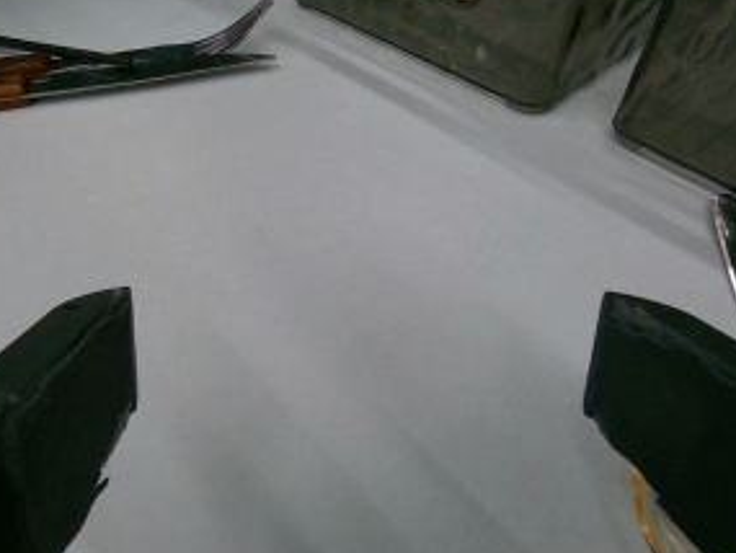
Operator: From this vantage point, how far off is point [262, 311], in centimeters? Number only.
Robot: 16.0
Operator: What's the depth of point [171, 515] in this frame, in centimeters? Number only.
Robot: 12.2
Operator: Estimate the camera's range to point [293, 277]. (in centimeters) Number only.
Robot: 16.8
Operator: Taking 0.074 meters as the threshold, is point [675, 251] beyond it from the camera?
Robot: yes
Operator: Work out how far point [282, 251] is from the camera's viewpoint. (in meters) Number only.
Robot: 0.175
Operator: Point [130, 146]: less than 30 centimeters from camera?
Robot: yes
